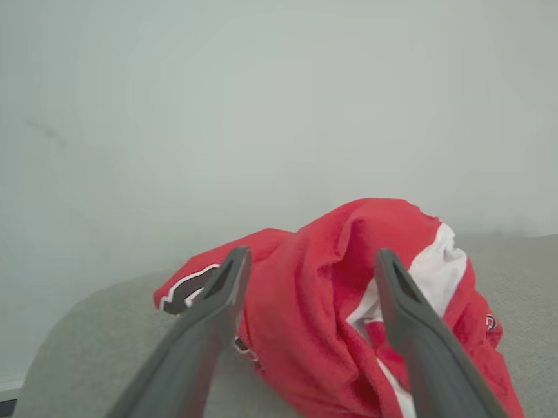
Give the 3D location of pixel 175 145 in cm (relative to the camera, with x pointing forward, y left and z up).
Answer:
(38.7, 11.9, 7.3)

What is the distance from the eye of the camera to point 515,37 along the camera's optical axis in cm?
45.6

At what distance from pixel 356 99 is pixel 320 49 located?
80mm

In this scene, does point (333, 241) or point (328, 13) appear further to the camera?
point (328, 13)

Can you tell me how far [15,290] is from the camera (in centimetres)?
40.2

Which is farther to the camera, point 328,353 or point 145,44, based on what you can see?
point 145,44

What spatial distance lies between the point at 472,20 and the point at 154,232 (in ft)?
1.722

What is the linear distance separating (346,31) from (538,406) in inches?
16.45

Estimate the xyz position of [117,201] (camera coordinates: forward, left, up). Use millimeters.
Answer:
(394, 191, 8)

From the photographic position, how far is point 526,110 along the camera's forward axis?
0.533 m

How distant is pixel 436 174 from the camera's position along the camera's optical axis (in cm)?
53.2

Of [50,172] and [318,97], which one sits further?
[318,97]

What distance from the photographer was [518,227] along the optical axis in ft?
2.289

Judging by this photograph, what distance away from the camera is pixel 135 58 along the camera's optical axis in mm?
339

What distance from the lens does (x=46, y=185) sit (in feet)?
1.195

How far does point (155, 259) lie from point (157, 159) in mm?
140

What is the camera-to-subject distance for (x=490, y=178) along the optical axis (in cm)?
58.2
